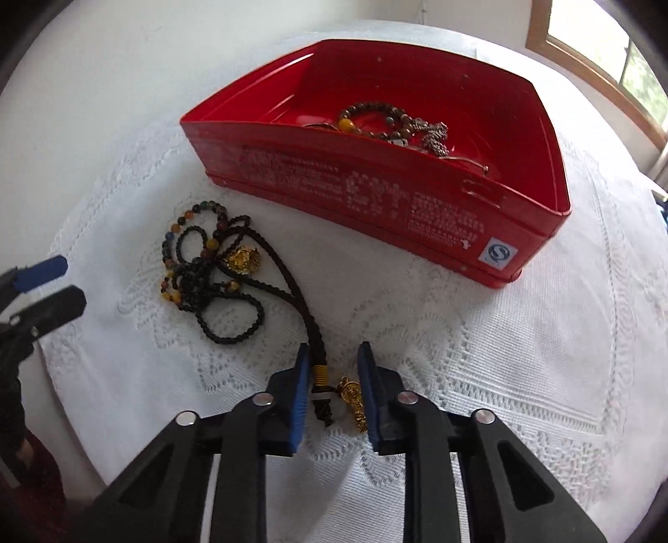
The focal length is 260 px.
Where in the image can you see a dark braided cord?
(309,317)

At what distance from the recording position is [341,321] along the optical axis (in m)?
0.132

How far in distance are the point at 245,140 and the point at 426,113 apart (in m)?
0.195

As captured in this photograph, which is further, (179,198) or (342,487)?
(179,198)

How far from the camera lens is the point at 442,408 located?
0.348 ft

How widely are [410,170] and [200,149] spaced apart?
152 millimetres

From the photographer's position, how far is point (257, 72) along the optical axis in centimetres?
17.1

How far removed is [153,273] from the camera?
0.533 ft

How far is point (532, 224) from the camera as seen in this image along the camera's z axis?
79 millimetres

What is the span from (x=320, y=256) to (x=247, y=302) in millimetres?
50

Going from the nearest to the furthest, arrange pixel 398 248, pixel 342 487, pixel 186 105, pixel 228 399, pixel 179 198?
pixel 342 487
pixel 228 399
pixel 398 248
pixel 179 198
pixel 186 105

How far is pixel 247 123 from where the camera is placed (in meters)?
0.112

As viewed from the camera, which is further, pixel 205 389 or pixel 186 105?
pixel 186 105

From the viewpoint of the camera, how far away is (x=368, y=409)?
82mm

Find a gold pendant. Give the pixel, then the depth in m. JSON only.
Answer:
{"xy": [355, 401], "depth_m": 0.111}

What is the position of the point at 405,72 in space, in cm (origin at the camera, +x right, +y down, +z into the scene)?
(8.3, -24.4, 21.0)

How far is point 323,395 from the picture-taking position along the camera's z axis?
109 mm

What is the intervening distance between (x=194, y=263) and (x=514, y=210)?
0.583 ft

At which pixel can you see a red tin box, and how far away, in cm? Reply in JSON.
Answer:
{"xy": [417, 196], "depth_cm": 10.5}

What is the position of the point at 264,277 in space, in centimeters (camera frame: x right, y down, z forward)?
(-4.0, -0.4, 14.7)
